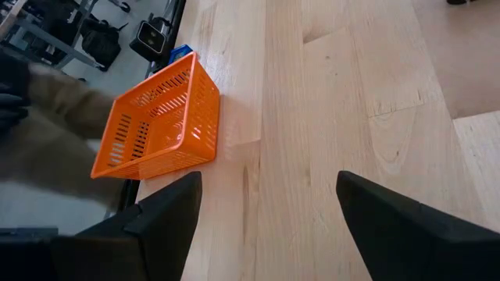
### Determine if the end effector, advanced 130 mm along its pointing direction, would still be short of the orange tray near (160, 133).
yes

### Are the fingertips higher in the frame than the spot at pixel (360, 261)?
yes

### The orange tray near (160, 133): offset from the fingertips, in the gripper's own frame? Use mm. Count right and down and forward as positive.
-127, 54, 218

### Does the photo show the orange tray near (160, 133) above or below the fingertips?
above

